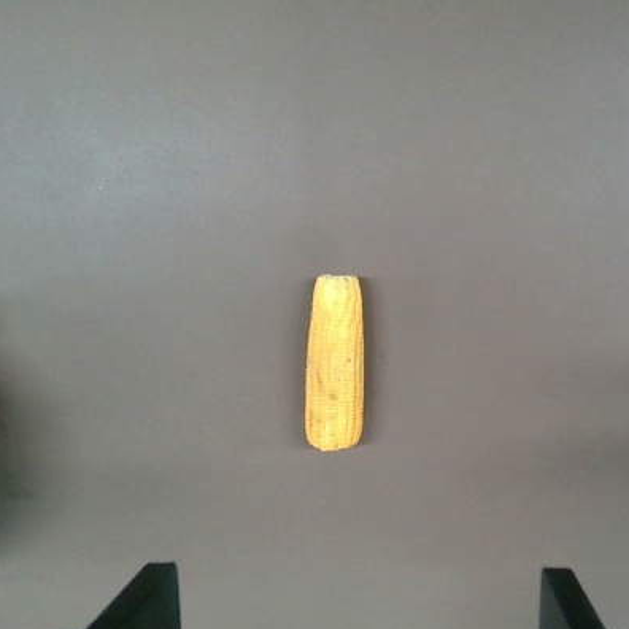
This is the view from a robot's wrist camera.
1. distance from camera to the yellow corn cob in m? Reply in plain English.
The camera is 0.527 metres from the yellow corn cob.
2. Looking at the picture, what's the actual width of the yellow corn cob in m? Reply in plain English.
Somewhere near 0.047 metres.
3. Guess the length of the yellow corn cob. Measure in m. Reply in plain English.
0.150 metres end to end.
